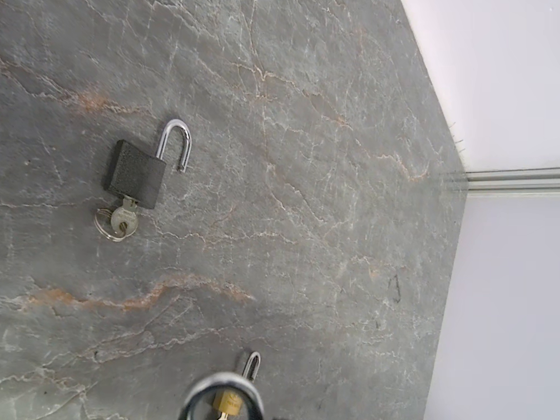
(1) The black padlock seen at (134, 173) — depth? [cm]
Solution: 20.2 centimetres
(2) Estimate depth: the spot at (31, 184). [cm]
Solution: 16.8 centimetres
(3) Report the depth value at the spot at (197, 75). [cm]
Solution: 25.4 centimetres
